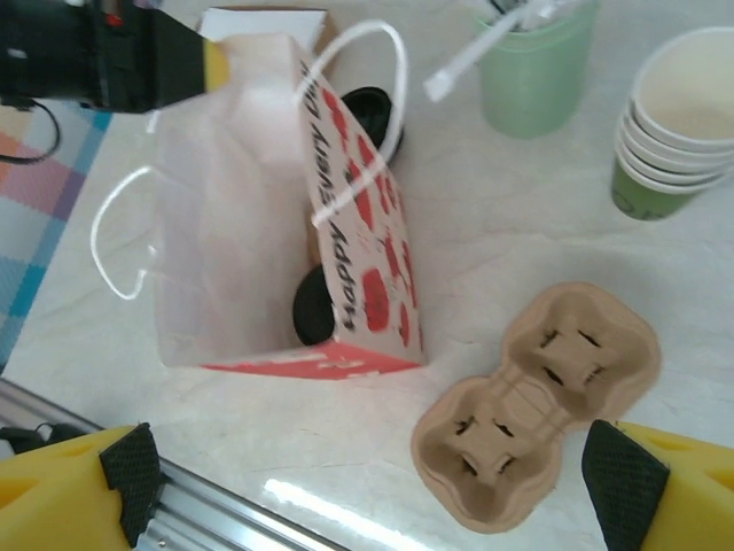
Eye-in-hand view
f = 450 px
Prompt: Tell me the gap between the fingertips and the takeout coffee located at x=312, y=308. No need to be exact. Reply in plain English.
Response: The takeout coffee located at x=312, y=308 lies roughly 14 in from the fingertips.

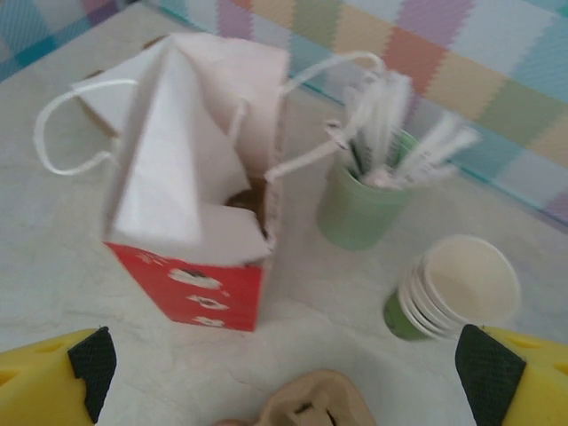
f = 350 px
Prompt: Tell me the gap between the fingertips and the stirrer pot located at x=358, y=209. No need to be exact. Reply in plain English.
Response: The stirrer pot located at x=358, y=209 lies roughly 14 in from the fingertips.

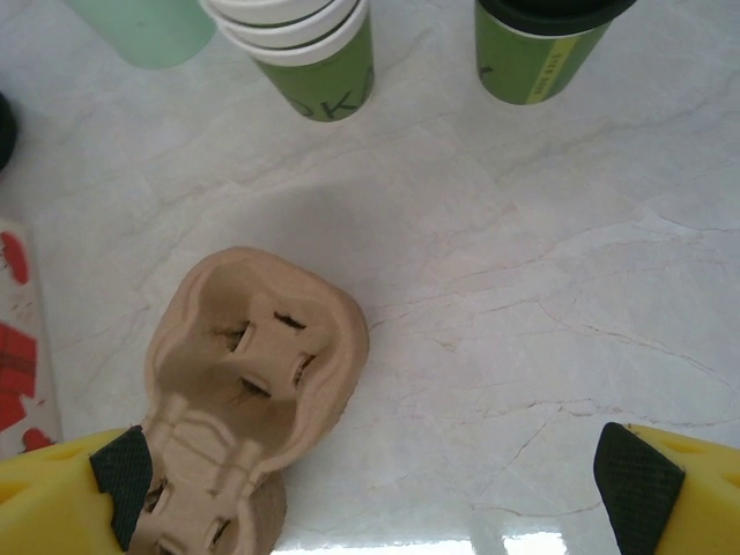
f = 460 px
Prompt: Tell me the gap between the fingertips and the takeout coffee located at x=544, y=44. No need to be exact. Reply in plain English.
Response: The takeout coffee located at x=544, y=44 lies roughly 9 in from the fingertips.

